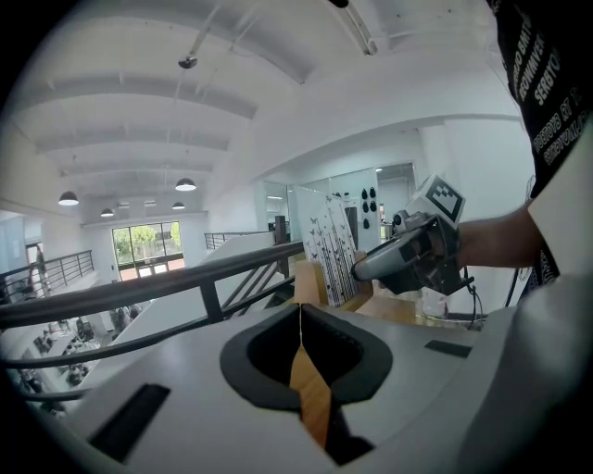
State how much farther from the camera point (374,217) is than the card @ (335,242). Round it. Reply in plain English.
From the camera, point (374,217) is more distant than the card @ (335,242) by 3.0 m.

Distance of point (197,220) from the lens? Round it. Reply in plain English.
The camera sees point (197,220) at a depth of 5.7 m.

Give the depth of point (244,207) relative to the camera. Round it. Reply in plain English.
From the look of it, point (244,207) is 3.7 m from the camera.

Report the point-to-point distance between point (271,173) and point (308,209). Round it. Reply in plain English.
Taking depth into account, point (271,173) and point (308,209) are 3.0 m apart.

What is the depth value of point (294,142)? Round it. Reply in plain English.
Measured from the camera, point (294,142) is 2.0 m away.

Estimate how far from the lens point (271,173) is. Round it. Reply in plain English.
From the lens, point (271,173) is about 2.8 m away.

